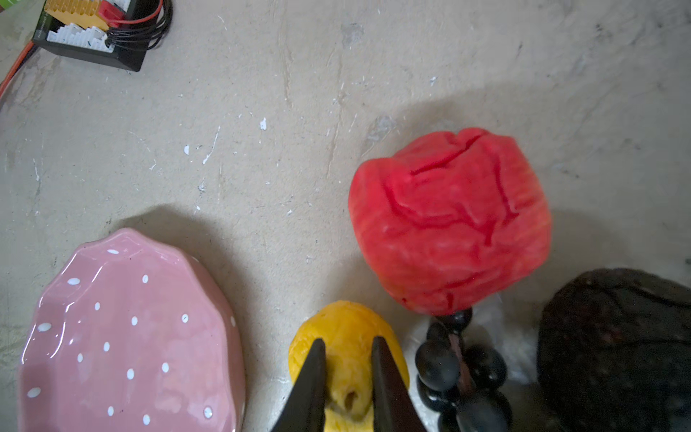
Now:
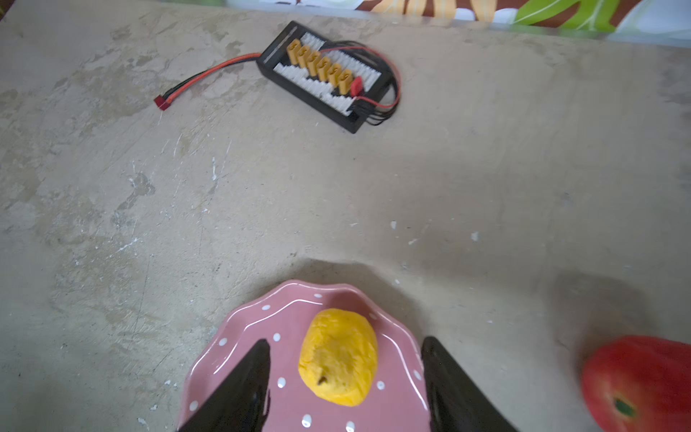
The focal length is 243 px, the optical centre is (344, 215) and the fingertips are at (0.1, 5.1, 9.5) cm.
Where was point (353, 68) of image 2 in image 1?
out of view
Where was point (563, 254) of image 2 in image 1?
[358, 99]
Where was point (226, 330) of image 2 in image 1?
[41, 315]
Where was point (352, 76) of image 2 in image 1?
[99, 3]
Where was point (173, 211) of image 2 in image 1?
[14, 225]
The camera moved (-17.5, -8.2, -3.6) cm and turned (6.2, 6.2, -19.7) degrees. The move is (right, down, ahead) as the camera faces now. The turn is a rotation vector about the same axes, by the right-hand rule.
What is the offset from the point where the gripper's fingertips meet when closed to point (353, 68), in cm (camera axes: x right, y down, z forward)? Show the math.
Same point in image 1: out of view, so can't triangulate
Estimated depth ~ 25.5 cm
Right of the camera ~ 1.0 cm
Down from the camera ~ -14.4 cm
Offset = (right, down, depth) - fingertips = (1.0, -14.4, 25.5) - (0.1, 5.1, 9.5) = (0.9, -19.5, 16.0) cm
Between the fingers? no
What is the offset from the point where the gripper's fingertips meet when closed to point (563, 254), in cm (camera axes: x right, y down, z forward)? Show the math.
Same point in image 1: (358, 99)
Lens distortion: small
Corrected for the turn = (358, 99) rotated by (-6.2, -6.2, 19.7) degrees = (364, 137)
Parallax in x = 364 - 563 = -199 px
Pixels from centre = 364 - 344 = 20 px
Depth = (focal length * move right - pixels from centre * move ahead) / parallax = (243 * (-17.5) - 20 * (-3.6)) / (-199) = (-4252.5 - (-72)) / (-199) = -4180.5 / (-199) = 21.0 cm
Right of the camera ~ 19.1 cm
Down from the camera ~ 3.2 cm
Offset = (right, down, depth) - fingertips = (19.1, 3.2, 21.0) - (0.1, 5.1, 9.5) = (19.0, -1.9, 11.5) cm
Between the fingers? no
